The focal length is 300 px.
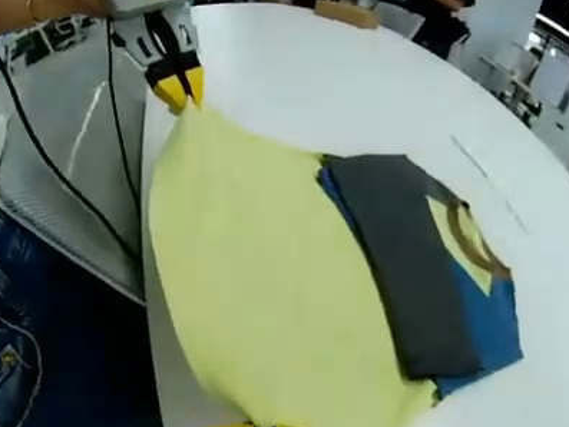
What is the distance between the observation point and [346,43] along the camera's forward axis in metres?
0.929

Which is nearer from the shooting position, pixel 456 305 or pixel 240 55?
pixel 456 305

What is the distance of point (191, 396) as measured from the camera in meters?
0.198

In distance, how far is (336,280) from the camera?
26.7 centimetres

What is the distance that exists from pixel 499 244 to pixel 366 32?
47.27 inches

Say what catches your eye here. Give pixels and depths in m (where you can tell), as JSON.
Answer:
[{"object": "yellow cloth template", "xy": [257, 287]}, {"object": "white table", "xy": [386, 86], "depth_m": 0.674}]

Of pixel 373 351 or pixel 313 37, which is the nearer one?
pixel 373 351

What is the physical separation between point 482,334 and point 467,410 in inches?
3.20

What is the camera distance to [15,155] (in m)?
0.164

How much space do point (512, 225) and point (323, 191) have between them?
33.9 centimetres

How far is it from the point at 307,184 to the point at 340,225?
0.206 ft

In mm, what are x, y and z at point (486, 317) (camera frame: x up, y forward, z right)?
(-99, 270, 228)

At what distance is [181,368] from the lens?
213 mm

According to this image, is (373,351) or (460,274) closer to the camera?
(373,351)

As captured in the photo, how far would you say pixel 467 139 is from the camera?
57.0 centimetres

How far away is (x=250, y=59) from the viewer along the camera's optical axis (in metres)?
0.684

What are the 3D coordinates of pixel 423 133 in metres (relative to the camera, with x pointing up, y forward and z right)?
(0.164, 0.532, 0.265)

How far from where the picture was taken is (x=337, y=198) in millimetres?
344
